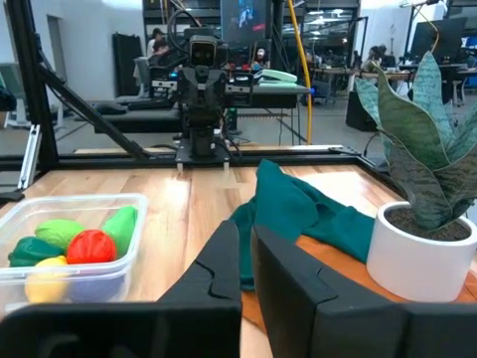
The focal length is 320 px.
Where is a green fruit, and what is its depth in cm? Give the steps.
Location: (57, 230)
Edge pixels: (53, 244), (65, 220)
Size in the image = √((65 − 53)² + (244 − 220)²) = 27 px
Physical size ≈ 3.5 cm
Depth = focal length × physical size ÷ size in the image = 320 × 3.5 ÷ 27 = 41.5 cm
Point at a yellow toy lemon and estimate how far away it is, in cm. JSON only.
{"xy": [46, 286], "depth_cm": 30.3}
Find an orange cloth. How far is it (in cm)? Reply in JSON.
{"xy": [472, 293], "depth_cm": 34.7}
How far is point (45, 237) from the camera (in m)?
0.386
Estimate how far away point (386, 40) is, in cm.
460.9
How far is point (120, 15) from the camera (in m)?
4.616
